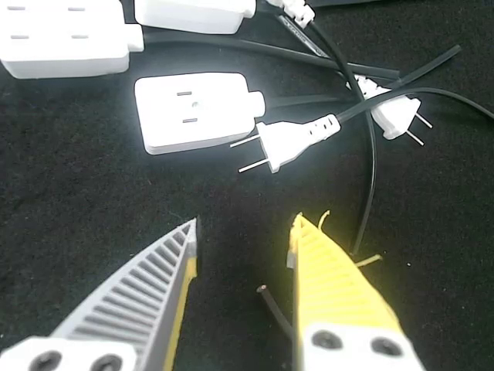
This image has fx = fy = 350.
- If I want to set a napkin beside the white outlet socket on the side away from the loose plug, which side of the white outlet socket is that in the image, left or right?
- Left
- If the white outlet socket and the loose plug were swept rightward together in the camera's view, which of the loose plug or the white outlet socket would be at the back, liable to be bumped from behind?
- The white outlet socket
